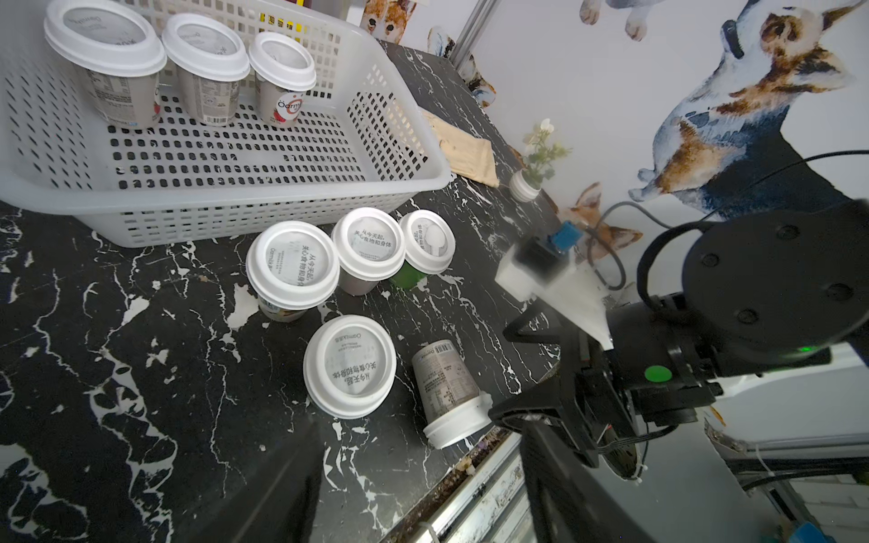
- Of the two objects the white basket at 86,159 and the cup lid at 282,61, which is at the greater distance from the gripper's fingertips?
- The cup lid.
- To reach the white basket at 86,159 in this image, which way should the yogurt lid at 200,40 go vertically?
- Down.
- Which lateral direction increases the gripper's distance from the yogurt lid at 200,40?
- Right.
